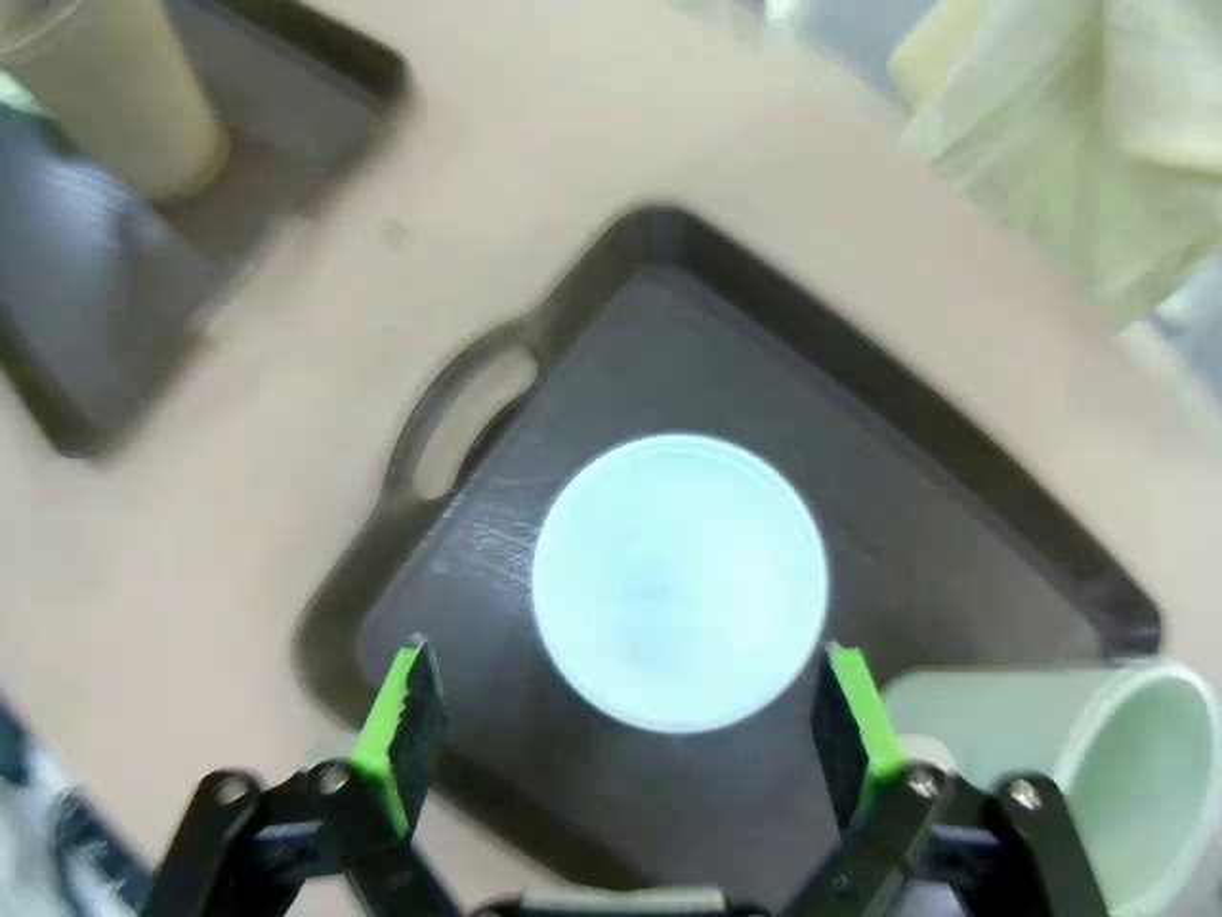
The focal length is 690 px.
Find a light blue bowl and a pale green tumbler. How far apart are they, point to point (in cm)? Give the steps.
Light blue bowl: at (676, 577), depth ≈ 26.6 cm
Pale green tumbler: at (1127, 767), depth ≈ 19.6 cm
Offset across the image ≈ 18.6 cm
Depth offset = 26.6 - 19.6 = 7.0 cm
Total distance = sqrt(offset across the image^2 + depth offset^2) = sqrt(18.6^2 + 7.0^2) = 19.9 cm
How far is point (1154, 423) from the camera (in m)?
0.356
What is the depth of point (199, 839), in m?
0.080
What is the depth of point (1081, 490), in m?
0.341
